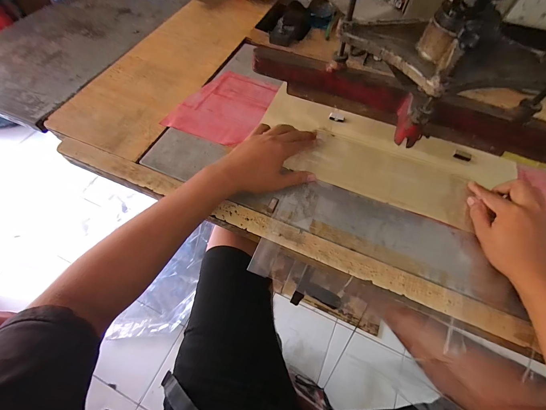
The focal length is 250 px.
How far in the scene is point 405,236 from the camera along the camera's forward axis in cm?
37.0

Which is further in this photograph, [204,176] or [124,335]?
[124,335]

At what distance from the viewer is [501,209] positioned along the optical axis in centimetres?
34.7

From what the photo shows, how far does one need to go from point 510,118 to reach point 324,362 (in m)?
1.069

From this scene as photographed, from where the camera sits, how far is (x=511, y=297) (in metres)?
0.334

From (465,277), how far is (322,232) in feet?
0.655

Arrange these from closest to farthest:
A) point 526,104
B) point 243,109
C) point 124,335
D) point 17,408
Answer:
point 17,408 → point 526,104 → point 243,109 → point 124,335

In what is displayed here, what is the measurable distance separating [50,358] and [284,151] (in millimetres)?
353

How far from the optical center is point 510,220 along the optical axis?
0.333m

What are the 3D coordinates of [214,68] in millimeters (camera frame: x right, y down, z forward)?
(-131, -304, 564)

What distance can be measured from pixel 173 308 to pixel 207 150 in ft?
3.083

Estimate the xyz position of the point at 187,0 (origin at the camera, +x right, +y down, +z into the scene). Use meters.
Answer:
(-0.248, -0.589, 0.729)

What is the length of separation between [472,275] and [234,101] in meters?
0.490

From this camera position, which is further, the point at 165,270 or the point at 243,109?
the point at 165,270

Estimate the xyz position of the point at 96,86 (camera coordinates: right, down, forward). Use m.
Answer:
(-0.371, -0.248, 0.529)

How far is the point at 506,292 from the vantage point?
1.108ft

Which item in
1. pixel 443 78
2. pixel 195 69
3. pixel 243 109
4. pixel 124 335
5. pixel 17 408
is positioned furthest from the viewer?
pixel 124 335

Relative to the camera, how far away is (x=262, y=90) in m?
0.524

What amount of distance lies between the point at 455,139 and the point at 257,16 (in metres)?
0.610

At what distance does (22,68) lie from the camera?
1.829ft

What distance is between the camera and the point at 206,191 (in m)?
0.352

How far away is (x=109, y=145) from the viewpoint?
0.447 metres

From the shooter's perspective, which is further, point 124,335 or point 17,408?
point 124,335
